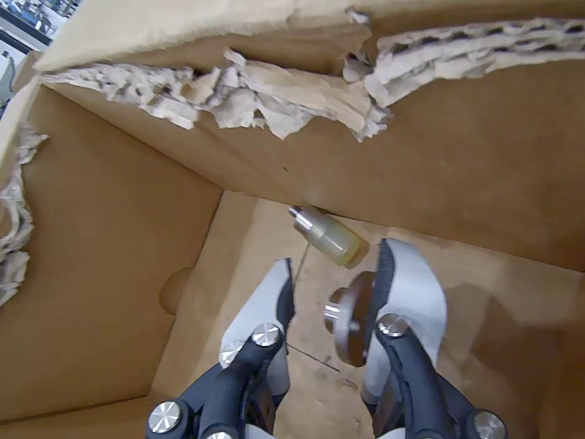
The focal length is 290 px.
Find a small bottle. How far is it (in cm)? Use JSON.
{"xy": [325, 233], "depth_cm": 21.2}
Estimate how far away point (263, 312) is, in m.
0.10
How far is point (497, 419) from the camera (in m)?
0.07
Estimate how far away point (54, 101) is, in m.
0.16
